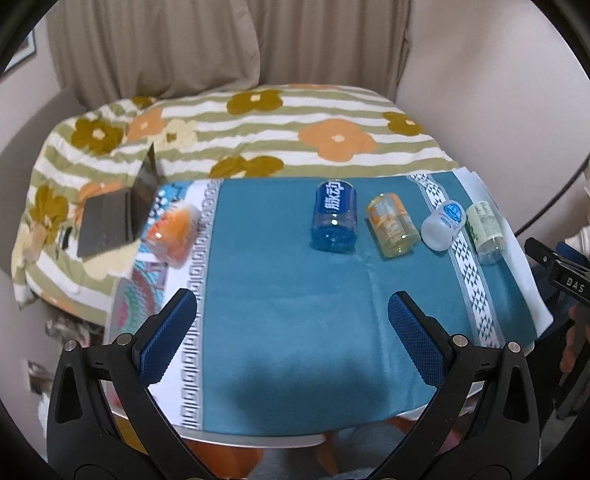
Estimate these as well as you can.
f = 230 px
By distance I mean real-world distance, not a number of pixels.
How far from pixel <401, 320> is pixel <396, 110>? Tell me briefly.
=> The distance separating pixel <396, 110> and pixel <401, 320> is roughly 48.0 inches.
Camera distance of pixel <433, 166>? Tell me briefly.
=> The camera's distance to pixel <433, 166> comes out to 26.4 inches.
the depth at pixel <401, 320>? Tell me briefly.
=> The camera is separated from pixel <401, 320> by 3.7 inches.
